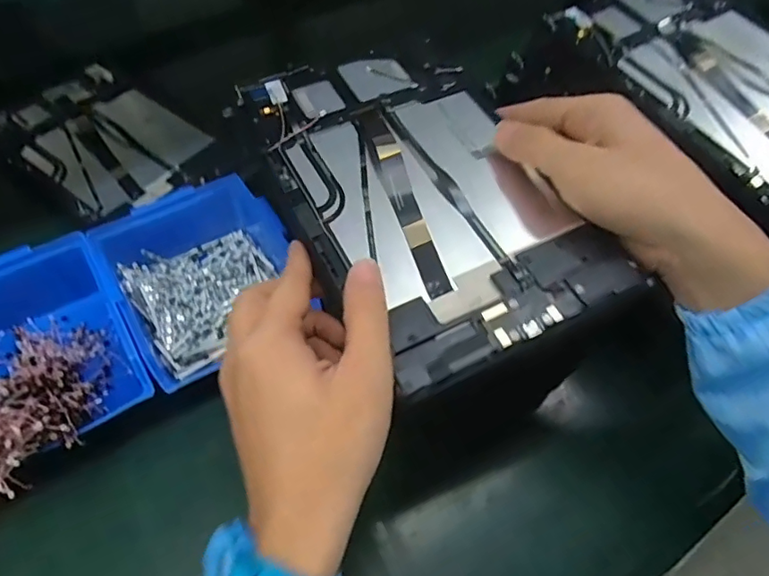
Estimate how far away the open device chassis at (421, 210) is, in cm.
32.7
